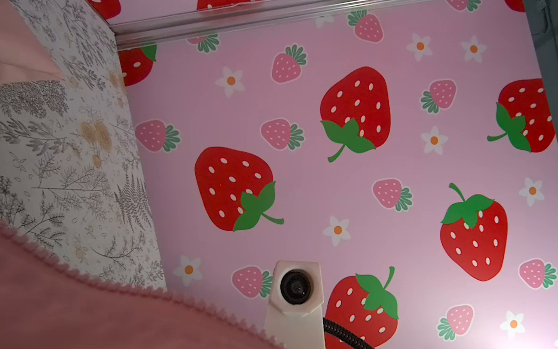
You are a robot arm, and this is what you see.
The distance from the camera to pixel 203,90 is 750mm.
Pixel 248,85 lies at roughly 748mm from the camera.
The z-distance from the camera to pixel 492,340 is 633mm.
Measured point to point, pixel 183,37 and pixel 203,90 are 117mm apart.
